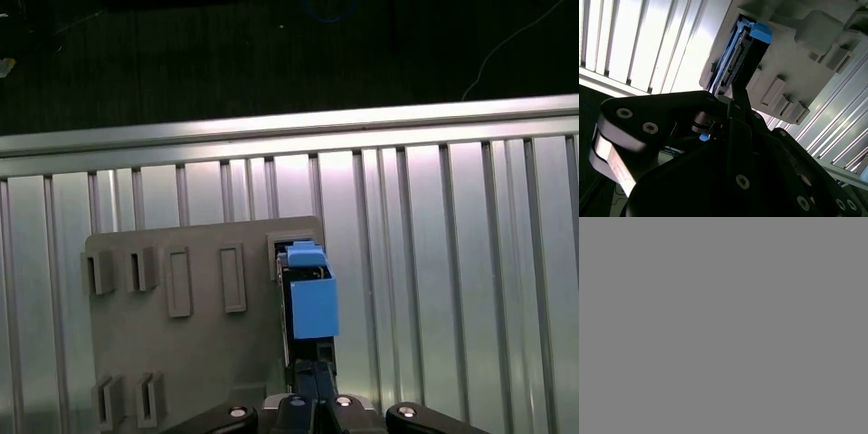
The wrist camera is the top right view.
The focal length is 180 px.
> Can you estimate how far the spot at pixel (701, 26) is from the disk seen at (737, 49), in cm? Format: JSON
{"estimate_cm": 15.9}
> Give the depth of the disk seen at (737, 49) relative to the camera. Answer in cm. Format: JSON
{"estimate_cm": 14.6}
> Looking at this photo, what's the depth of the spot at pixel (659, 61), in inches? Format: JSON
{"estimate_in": 12.0}
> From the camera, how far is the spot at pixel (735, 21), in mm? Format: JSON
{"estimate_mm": 238}
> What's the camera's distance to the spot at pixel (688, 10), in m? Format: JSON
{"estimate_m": 0.266}
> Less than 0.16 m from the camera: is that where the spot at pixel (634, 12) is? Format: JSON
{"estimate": false}
